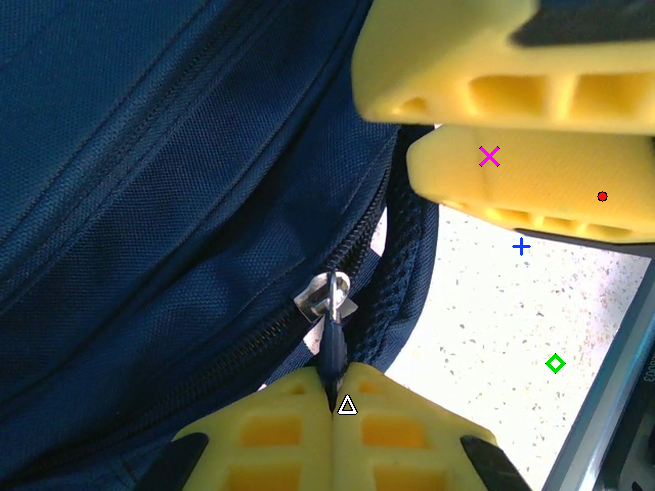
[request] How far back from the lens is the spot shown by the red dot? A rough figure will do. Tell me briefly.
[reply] Approximately 4 in.
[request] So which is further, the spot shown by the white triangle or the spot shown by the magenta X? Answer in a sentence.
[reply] It's the spot shown by the magenta X.
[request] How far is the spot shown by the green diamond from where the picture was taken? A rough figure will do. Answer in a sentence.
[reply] It's roughly 9 in from the lens.
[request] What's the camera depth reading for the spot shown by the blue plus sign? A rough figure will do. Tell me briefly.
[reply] Estimated at 10 in.
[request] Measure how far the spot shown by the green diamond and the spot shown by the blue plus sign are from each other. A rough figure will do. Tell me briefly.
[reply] ~3 in
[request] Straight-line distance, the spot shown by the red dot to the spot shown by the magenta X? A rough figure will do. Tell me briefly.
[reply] About 1 in.
